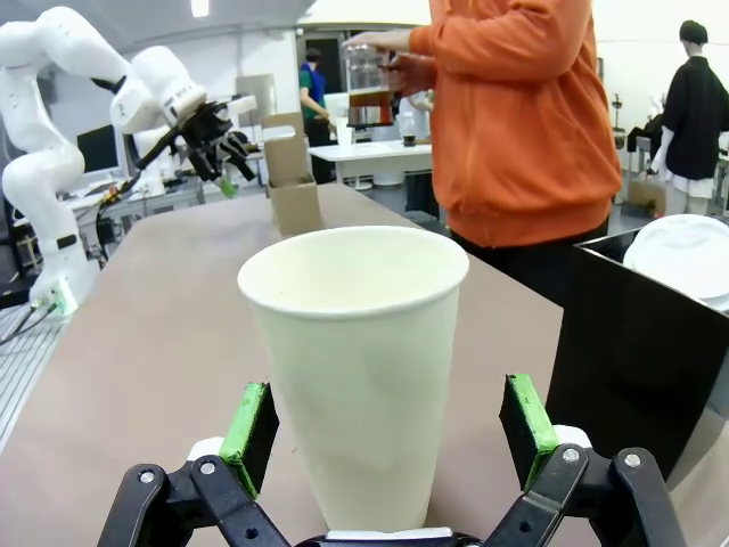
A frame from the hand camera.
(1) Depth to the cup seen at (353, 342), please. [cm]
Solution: 12 cm
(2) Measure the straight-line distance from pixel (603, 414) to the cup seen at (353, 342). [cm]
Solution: 19 cm
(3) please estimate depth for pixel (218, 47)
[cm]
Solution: 526 cm
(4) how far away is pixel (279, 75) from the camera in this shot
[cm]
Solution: 575 cm
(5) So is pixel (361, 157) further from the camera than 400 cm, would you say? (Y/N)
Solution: N
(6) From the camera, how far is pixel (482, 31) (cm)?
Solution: 50 cm
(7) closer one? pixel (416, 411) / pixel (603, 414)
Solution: pixel (416, 411)
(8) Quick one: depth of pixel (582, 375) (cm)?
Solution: 23 cm
